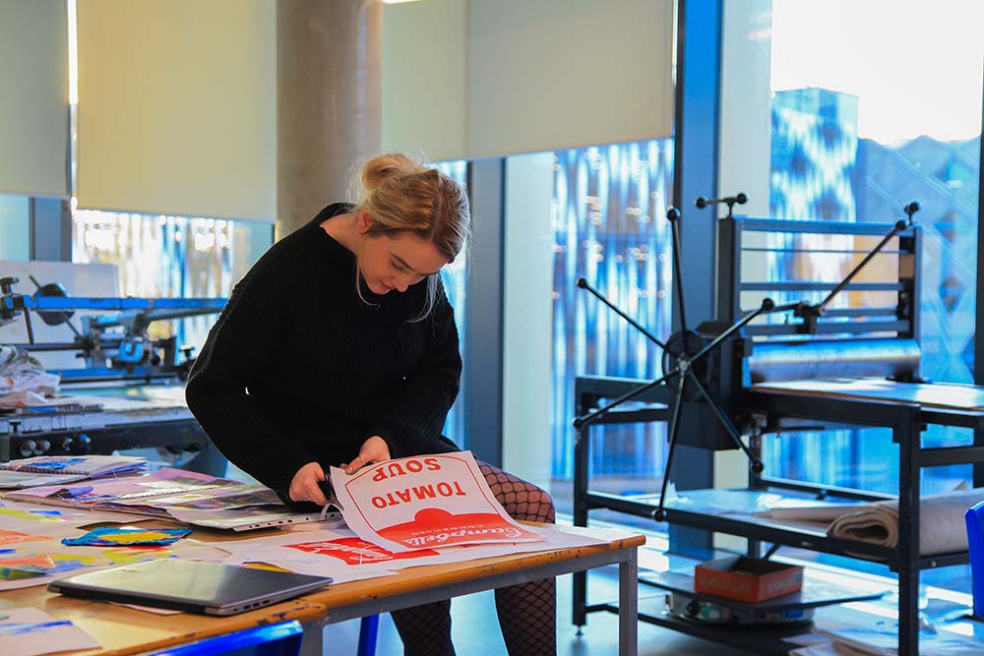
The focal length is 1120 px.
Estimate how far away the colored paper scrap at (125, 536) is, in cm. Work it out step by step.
Edge pixels: (62, 539), (183, 538)
Physical size ≈ 18.1 cm
Size in the image = √((183 - 62)² + (539 - 538)²) = 121 px
Distance from the camera = focal length · physical size / size in the image = 1120 · 18.1 / 121 = 167.5 cm
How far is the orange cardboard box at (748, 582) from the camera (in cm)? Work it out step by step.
Edge pixels: (694, 571), (802, 588)
Physical size ≈ 32.8 cm
Size in the image = √((802 - 694)² + (588 - 571)²) = 109 px
Distance from the camera = focal length · physical size / size in the image = 1120 · 32.8 / 109 = 337.0 cm
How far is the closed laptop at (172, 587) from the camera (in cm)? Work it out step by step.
Edge pixels: (48, 589), (332, 580)
Physical size ≈ 34.1 cm
Size in the image = √((332 - 48)² + (589 - 580)²) = 284 px
Distance from the camera = focal length · physical size / size in the image = 1120 · 34.1 / 284 = 134.5 cm
